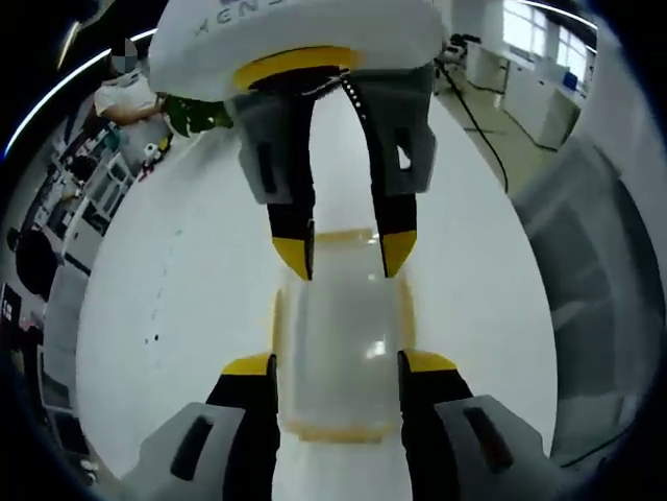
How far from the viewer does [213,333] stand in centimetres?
25.0

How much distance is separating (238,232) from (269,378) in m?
0.293

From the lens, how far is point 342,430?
17.6 cm

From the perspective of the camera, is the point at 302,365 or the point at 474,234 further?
the point at 474,234

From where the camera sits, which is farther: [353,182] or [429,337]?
[353,182]

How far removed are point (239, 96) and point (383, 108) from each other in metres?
0.062

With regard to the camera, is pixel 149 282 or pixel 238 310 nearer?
pixel 238 310

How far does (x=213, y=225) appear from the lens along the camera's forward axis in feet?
1.136

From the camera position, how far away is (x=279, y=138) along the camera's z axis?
0.090m

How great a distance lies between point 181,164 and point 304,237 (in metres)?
0.662

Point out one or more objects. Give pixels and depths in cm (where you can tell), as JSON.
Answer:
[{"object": "black cable", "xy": [474, 120]}, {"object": "person", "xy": [125, 99]}, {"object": "clear plastic food container", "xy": [344, 344]}, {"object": "white table", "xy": [188, 292], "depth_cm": 28.7}]

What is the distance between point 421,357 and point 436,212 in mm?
245

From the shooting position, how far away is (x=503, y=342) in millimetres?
188

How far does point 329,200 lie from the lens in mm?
326

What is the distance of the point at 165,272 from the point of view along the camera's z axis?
0.316 metres

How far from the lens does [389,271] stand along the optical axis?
145 mm

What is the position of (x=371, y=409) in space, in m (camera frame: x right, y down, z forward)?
(0.033, 0.162, 0.184)

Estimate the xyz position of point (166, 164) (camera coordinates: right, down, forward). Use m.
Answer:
(-0.621, -0.312, 0.569)
